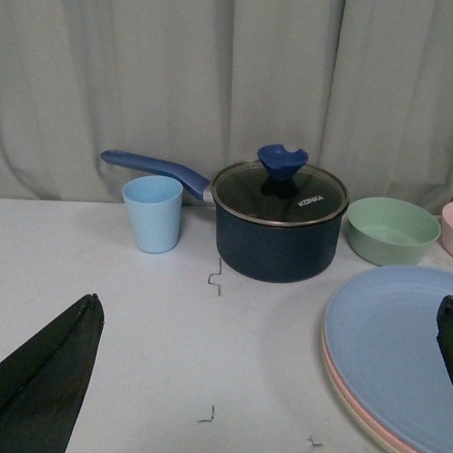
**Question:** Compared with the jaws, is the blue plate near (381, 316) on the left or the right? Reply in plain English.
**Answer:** To bring the tool in line with the blue plate near (381, 316), nudge it right.

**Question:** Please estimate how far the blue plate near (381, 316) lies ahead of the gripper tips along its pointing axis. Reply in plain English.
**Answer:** Along where the gripper points, the separation between its tips and the blue plate near (381, 316) is 24.7 centimeters.

